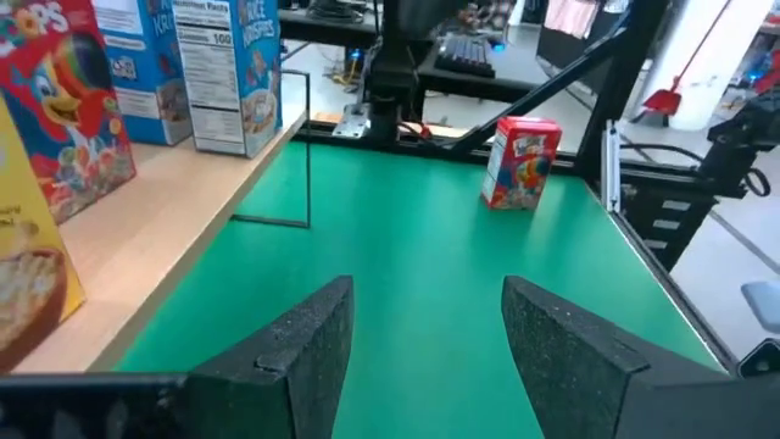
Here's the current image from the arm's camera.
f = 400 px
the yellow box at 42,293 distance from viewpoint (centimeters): 13.9
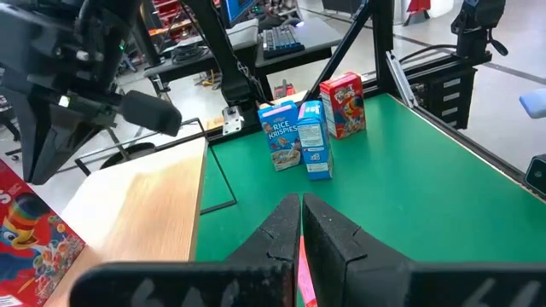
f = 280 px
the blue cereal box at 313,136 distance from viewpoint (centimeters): 45.0
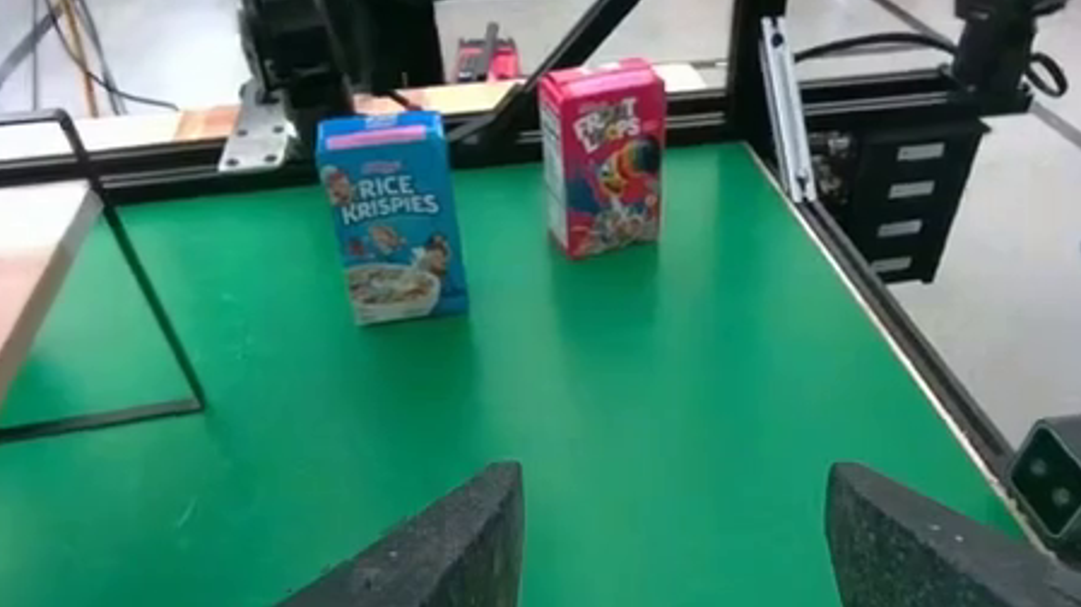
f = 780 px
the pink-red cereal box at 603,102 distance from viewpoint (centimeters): 48.9
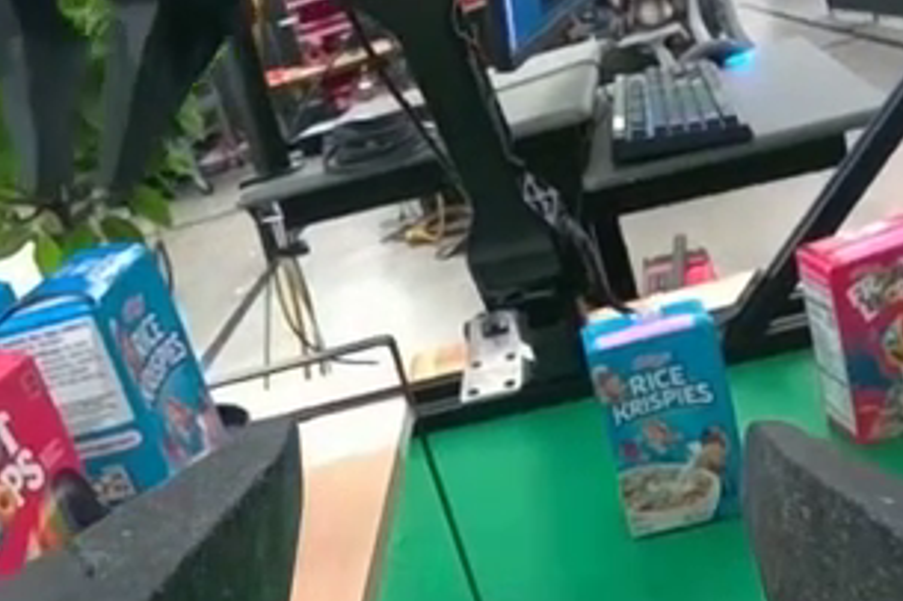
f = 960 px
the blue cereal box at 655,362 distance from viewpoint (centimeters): 52.5
